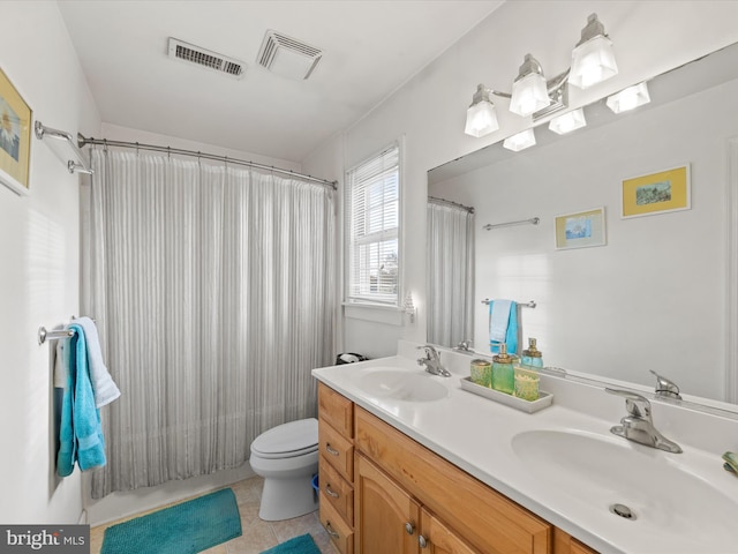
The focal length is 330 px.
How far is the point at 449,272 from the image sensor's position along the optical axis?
1610mm

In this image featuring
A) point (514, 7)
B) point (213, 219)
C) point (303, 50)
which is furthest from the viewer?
point (213, 219)

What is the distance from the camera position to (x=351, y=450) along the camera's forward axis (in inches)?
51.9

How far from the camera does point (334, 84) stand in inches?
74.8

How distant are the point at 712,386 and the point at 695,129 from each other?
2.22ft

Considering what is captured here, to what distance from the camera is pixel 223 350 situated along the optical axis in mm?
2086

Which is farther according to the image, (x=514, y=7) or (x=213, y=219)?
(x=213, y=219)

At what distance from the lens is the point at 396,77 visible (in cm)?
184

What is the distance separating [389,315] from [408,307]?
0.67 ft

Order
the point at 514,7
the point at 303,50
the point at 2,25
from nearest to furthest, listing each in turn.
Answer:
the point at 2,25, the point at 514,7, the point at 303,50

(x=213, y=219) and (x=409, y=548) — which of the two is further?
(x=213, y=219)

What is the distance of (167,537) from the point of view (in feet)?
5.54

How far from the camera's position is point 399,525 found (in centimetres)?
104

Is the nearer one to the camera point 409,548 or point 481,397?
point 409,548

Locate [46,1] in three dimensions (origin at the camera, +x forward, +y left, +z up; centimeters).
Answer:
(121, 117, 100)

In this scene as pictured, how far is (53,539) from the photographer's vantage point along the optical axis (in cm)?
110

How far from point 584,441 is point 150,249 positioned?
2.15 meters

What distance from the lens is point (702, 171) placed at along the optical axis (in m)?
0.87

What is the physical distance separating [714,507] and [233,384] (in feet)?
7.01

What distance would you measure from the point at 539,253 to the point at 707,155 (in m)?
0.51

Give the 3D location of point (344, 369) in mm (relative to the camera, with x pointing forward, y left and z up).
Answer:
(1615, 121, -452)

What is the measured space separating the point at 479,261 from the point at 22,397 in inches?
65.4

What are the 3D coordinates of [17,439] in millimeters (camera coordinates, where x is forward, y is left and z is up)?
(953, 1009, -466)
